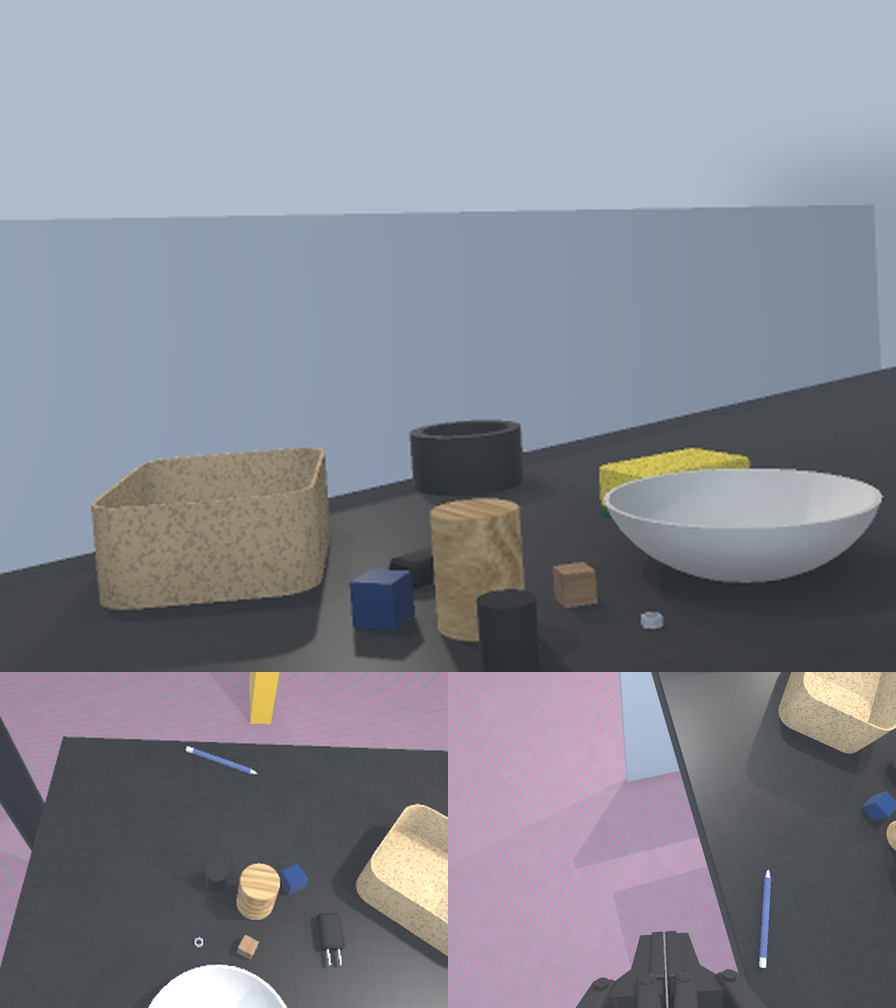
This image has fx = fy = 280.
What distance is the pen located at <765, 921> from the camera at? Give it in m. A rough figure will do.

0.33 m

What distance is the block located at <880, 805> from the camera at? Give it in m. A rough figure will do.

0.36 m

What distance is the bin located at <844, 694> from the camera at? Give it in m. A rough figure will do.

0.41 m

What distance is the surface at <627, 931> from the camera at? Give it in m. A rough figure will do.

1.19 m

